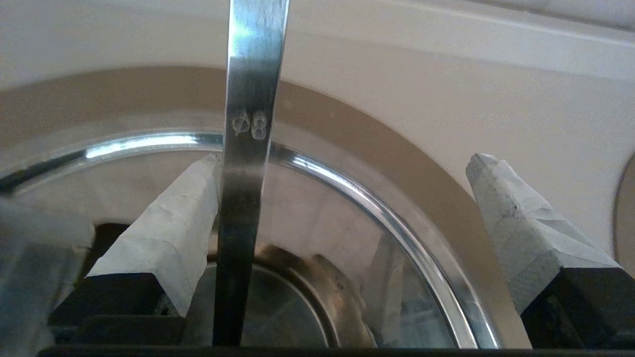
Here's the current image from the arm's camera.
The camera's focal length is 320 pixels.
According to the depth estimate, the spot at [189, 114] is 0.158 m from the camera.
